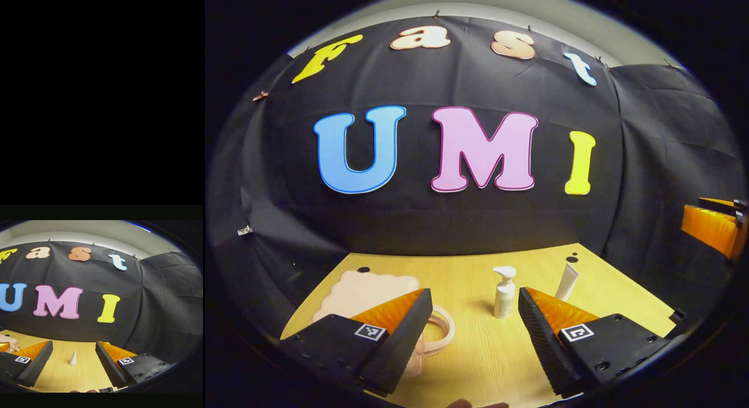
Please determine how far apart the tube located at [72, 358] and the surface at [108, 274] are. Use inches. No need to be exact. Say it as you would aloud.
thirty inches
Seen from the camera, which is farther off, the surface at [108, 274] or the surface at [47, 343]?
the surface at [108, 274]
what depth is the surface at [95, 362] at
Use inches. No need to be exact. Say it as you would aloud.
nineteen inches
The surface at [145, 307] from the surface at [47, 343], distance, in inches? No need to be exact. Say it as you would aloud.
thirty-nine inches
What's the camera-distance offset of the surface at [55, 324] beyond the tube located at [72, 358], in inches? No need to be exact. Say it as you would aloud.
nine inches
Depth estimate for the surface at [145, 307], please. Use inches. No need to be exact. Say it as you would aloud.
thirty-five inches
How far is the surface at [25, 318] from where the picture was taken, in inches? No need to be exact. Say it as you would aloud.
nineteen inches
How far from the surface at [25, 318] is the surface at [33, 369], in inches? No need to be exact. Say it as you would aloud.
twenty-nine inches
